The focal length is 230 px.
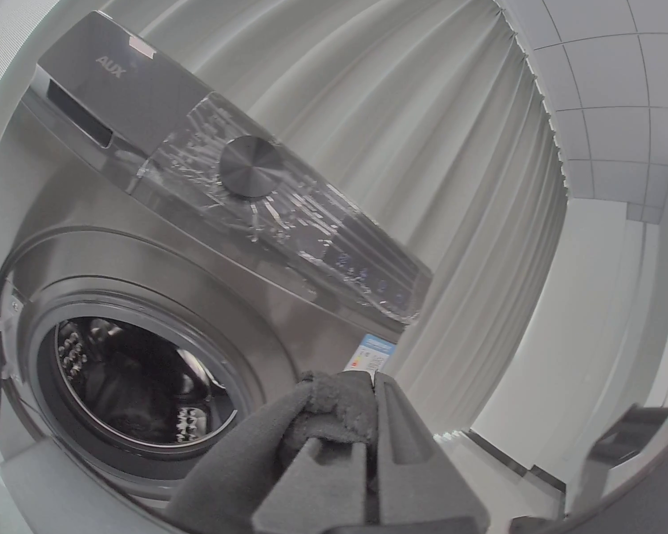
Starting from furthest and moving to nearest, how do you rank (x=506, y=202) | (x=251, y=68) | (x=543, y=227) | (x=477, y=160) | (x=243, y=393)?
1. (x=543, y=227)
2. (x=506, y=202)
3. (x=477, y=160)
4. (x=251, y=68)
5. (x=243, y=393)

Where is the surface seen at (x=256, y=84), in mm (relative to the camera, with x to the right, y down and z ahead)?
(-232, -501, 523)

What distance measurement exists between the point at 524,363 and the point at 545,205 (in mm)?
1466

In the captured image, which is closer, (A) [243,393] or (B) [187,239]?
(B) [187,239]

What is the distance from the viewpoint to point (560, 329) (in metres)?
1.499

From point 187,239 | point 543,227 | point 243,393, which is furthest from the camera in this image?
point 543,227

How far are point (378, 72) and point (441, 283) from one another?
899 mm

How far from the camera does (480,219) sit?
98.9 cm

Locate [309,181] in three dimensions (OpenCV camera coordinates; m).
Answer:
(-0.027, -0.089, 0.232)

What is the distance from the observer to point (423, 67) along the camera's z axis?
69.3 centimetres

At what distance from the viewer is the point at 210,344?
0.233m

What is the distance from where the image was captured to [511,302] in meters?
1.373

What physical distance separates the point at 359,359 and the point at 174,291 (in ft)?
0.788

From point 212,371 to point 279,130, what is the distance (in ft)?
2.129

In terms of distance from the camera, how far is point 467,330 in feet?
3.840

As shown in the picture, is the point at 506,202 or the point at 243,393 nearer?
the point at 243,393

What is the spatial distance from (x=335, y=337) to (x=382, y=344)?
82mm

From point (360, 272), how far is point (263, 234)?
117 mm

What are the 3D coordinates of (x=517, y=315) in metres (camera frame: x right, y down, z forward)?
(1.491, 0.424, 1.524)

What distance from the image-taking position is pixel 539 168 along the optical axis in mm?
1244

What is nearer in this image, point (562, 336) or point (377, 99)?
point (377, 99)

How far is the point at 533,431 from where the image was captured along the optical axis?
4.171 ft

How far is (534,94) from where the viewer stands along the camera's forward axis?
1066 mm
